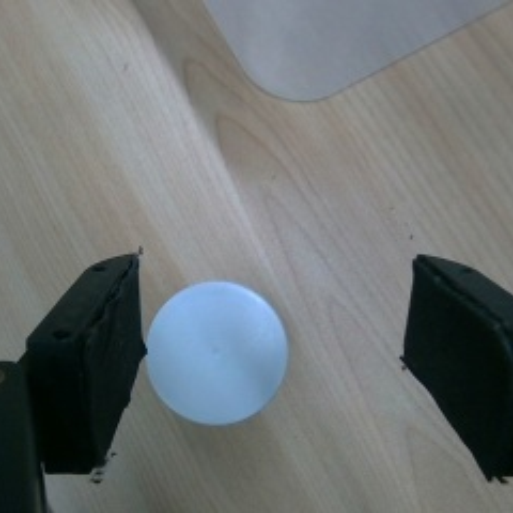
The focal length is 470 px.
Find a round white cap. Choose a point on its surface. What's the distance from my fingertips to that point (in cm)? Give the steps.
Where the fingertips would meet: pixel (271, 283), depth ≈ 11.2 cm
Round white cap: pixel (214, 351), depth ≈ 14.3 cm
Ahead = object depth − fingertip depth = 14.3 − 11.2 = 3.1 cm
Right of the fingertips ≈ -1.5 cm
Down from the fingertips ≈ 2.3 cm
Total distance = √(ahead² + right² + down²) = √(3.1² + (-1.5)² + 2.3²) = 4.1 cm
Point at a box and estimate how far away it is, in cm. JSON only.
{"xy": [338, 41], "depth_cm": 20.2}
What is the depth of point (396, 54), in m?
0.202
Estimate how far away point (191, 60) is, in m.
0.199
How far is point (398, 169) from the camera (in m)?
0.195
